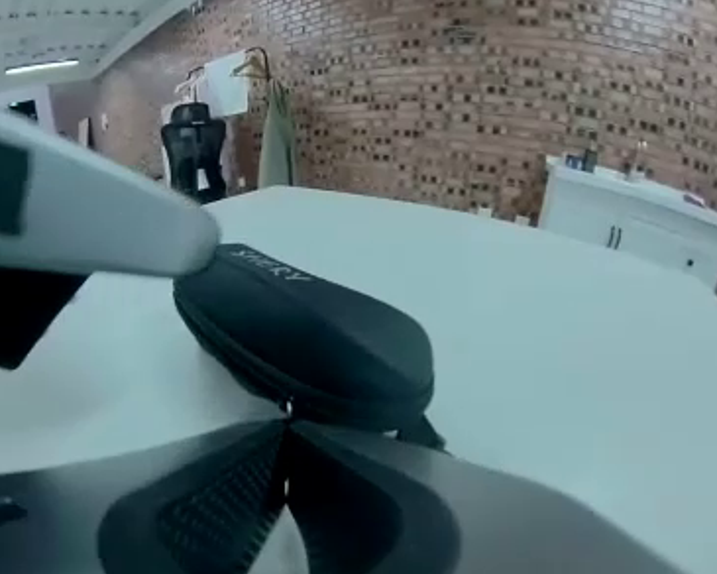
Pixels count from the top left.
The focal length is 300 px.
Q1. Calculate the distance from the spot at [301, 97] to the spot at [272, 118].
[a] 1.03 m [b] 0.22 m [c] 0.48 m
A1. [c] 0.48 m

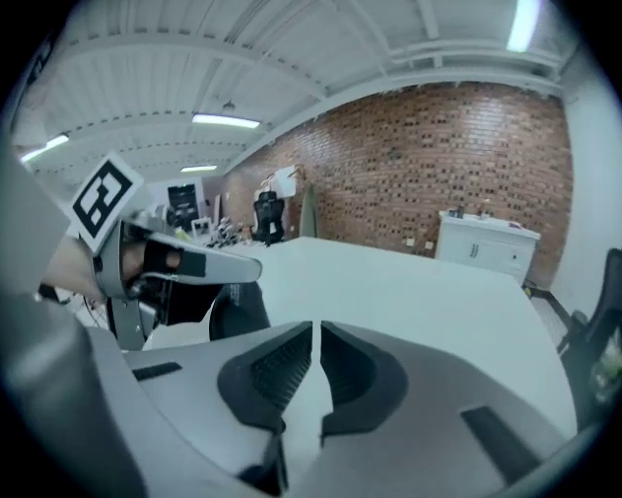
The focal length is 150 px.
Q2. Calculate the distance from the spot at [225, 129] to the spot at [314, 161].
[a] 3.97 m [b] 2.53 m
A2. [b] 2.53 m

